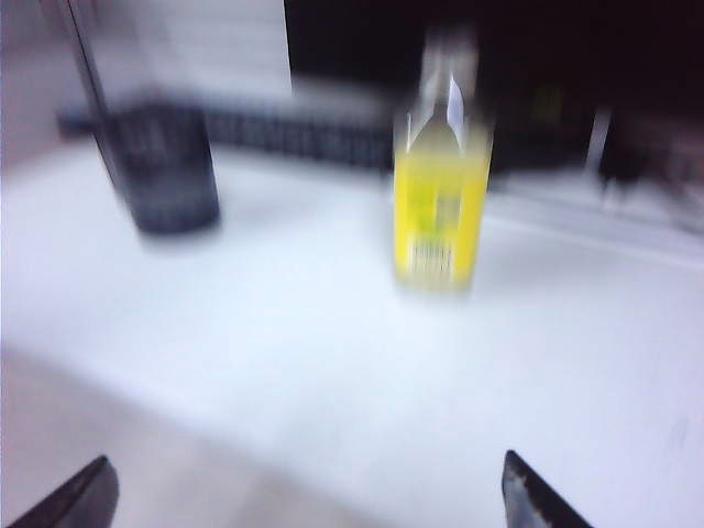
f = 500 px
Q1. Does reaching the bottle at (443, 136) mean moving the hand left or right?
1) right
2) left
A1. 1

